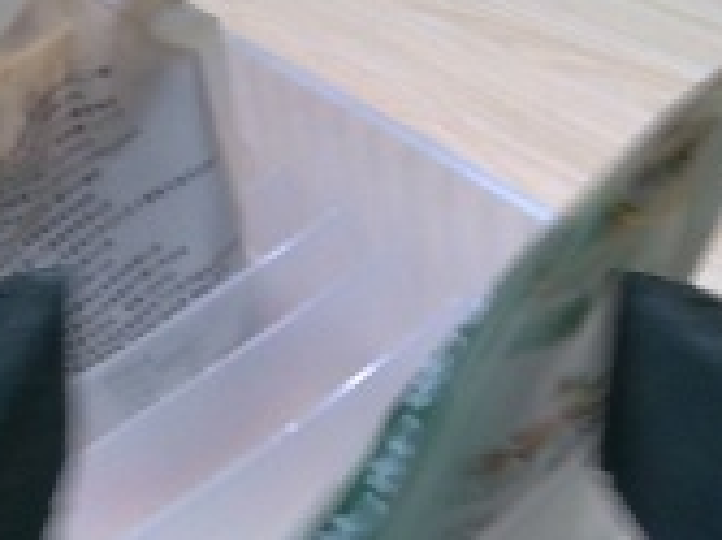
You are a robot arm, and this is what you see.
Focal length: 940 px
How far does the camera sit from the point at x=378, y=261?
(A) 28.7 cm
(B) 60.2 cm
A
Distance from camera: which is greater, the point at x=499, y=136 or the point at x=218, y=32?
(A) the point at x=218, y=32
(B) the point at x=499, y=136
B
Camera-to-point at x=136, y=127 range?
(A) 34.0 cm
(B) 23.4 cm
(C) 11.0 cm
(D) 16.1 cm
B
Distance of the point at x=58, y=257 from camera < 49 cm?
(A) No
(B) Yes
B
